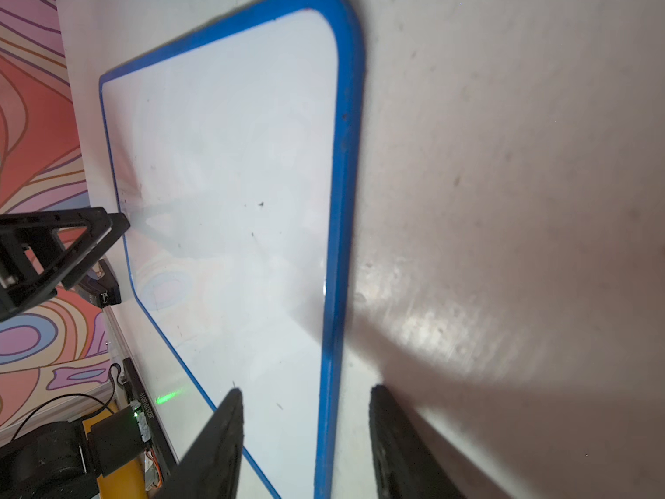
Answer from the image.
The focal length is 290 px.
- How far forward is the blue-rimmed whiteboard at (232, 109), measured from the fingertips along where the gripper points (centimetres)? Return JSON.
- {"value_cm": 6.5}
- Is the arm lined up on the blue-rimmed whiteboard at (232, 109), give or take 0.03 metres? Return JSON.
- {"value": false}
